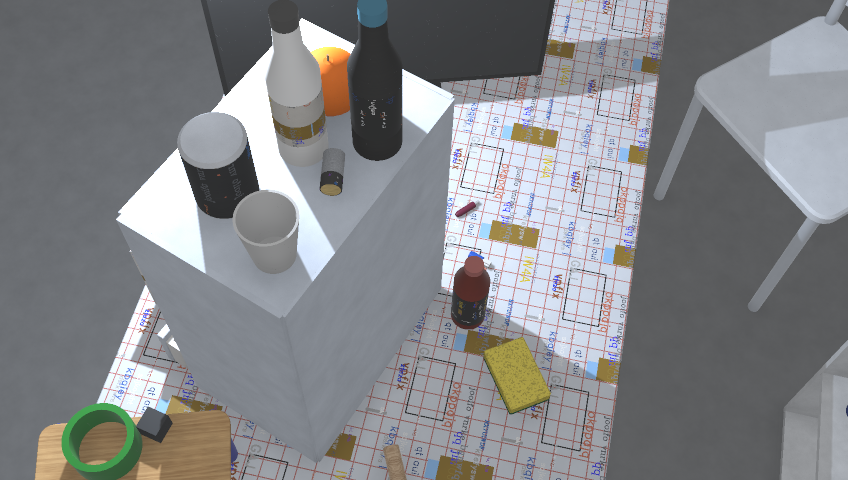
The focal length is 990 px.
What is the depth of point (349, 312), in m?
1.269
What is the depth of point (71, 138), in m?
2.678
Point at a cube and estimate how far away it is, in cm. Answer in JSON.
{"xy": [154, 424], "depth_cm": 134.2}
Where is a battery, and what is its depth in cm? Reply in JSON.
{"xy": [332, 172], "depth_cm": 113.2}
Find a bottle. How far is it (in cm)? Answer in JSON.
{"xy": [375, 86], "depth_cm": 105.2}
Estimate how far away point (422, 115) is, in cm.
120.7
